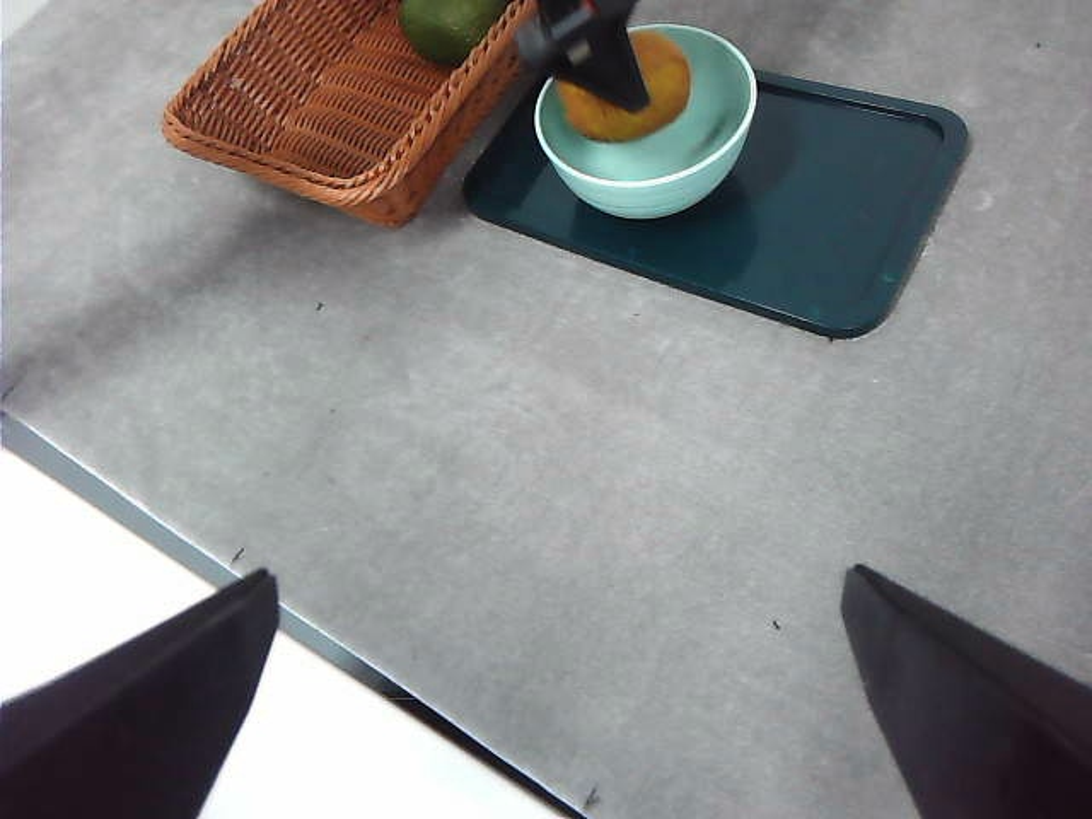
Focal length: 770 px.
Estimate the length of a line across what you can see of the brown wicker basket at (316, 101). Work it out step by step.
Real size ≈ 20.4 cm
Edge pixels: (164, 112), (487, 112)
Size in pixels = 487 - 164 = 323 px
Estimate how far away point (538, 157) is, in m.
0.492
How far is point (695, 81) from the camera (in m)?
0.434
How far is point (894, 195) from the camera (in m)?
0.424
